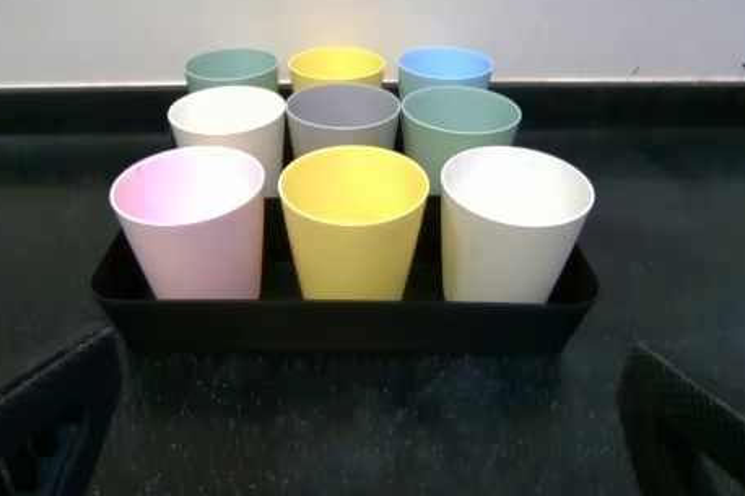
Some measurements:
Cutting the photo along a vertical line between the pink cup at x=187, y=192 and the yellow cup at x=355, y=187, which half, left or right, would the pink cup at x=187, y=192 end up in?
left

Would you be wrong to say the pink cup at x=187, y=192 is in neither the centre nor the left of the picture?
yes

